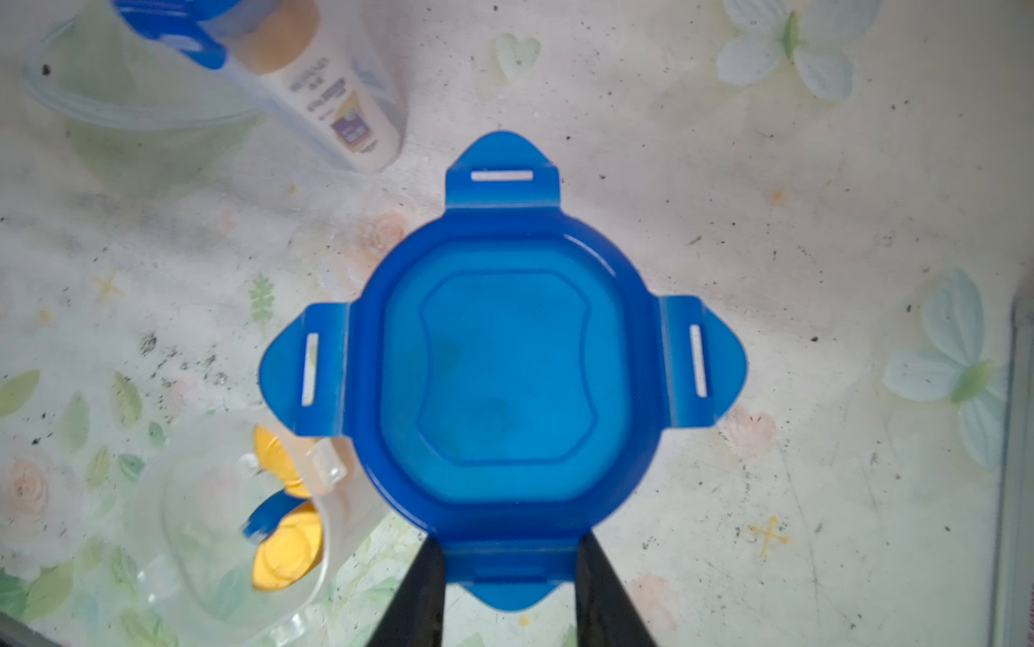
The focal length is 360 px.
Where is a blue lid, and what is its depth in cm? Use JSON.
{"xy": [508, 369], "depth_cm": 9.8}
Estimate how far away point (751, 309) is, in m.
0.250
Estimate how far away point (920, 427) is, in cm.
23.8
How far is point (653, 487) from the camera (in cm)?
25.5
